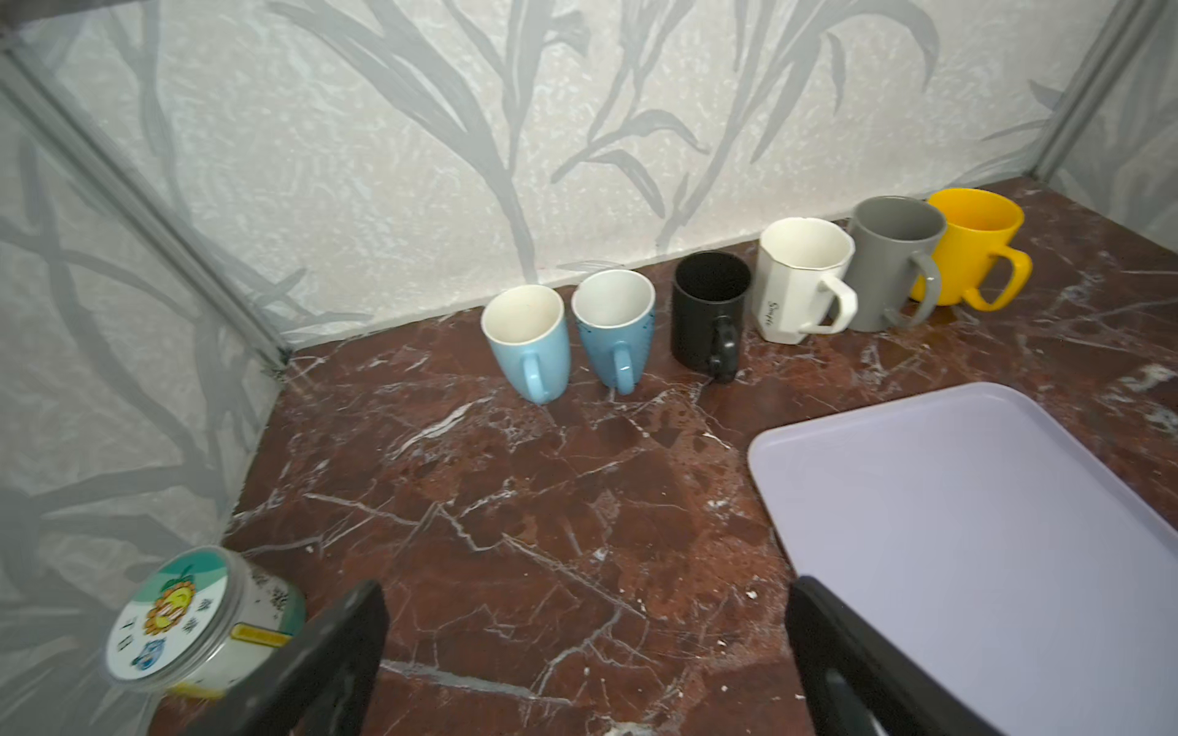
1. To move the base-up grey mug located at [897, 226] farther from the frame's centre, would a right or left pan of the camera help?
left
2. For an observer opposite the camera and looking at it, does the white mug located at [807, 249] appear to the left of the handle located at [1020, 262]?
no
